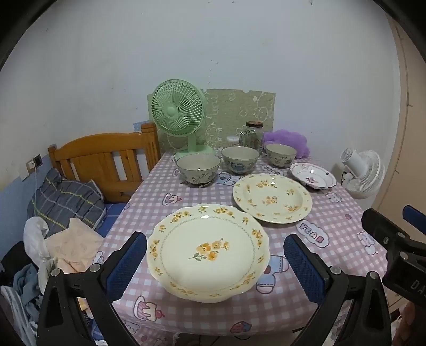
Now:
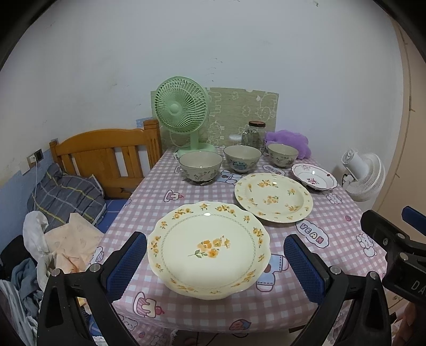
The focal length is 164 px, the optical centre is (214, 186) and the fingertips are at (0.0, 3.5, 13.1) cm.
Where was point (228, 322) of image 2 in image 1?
[229, 325]
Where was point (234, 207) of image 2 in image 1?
[233, 209]
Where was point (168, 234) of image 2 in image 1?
[166, 238]
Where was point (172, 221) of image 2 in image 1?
[170, 224]
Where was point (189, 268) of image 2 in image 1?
[188, 271]
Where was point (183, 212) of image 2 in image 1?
[181, 215]
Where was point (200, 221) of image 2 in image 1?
[198, 223]
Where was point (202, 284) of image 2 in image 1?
[201, 287]
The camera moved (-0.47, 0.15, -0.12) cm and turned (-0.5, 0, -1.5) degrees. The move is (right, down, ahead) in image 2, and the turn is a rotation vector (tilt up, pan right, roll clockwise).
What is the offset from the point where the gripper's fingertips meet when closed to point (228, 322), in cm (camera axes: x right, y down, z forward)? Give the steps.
In image 1: (229, 325)
Lens distortion: too large to triangulate
Depth by eye ~ 17.2 cm
Right of the camera ~ 2.0 cm
Down from the camera ~ 19.5 cm
From the fingertips = (right, down, depth) - fingertips = (2.0, 19.5, 17.2) - (0.0, 3.5, 13.1) = (2.0, 16.0, 4.1) cm
Between the fingers? no
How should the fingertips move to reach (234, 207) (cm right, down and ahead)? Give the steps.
In image 1: (233, 209)
Lens distortion: small
Without the rotation = (233, 209) rotated by (0.5, 0, 1.5) degrees = (232, 208)
Shift in x = 232 - 234 = -2 px, too small to triangulate
Depth by eye ~ 34.2 cm
Right of the camera ~ 4.2 cm
Down from the camera ~ 4.6 cm
From the fingertips = (right, down, depth) - fingertips = (4.2, 4.6, 34.2) - (0.0, 3.5, 13.1) = (4.2, 1.1, 21.1) cm
Between the fingers? no
